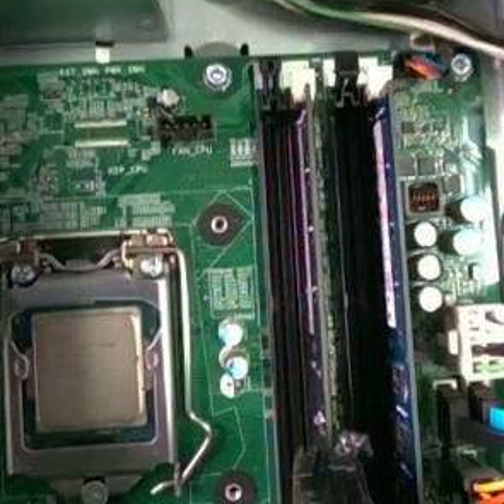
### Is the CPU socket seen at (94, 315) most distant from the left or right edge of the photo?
Right

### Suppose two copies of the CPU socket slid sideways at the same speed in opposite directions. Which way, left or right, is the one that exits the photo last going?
Right

